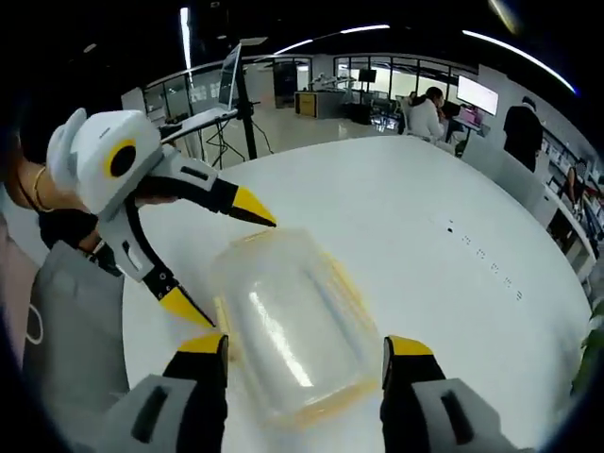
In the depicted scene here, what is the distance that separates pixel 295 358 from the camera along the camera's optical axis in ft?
0.578

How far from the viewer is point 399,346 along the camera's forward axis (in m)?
0.082

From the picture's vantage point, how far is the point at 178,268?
0.264 metres

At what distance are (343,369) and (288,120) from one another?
461.4cm

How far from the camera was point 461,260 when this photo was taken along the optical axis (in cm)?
25.6

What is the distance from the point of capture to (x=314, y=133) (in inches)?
116.21

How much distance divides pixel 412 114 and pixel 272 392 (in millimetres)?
2280

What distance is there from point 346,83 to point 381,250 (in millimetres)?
5190

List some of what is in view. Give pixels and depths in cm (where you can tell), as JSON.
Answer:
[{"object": "white round counter", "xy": [425, 217], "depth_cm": 33.4}, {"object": "container", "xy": [293, 326]}]

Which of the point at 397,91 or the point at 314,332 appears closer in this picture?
the point at 314,332

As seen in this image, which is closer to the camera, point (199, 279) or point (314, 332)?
point (314, 332)

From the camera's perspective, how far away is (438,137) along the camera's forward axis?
1441mm

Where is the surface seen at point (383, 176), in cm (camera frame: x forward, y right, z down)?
(44.4, 20.0, -16.0)

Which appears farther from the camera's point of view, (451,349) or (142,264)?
(451,349)

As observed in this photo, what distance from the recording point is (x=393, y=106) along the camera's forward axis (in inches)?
135.08

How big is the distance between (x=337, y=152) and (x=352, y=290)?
0.469m

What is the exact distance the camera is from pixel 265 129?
3.253 meters

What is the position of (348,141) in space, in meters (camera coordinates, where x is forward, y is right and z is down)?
(0.646, 0.168, -0.368)
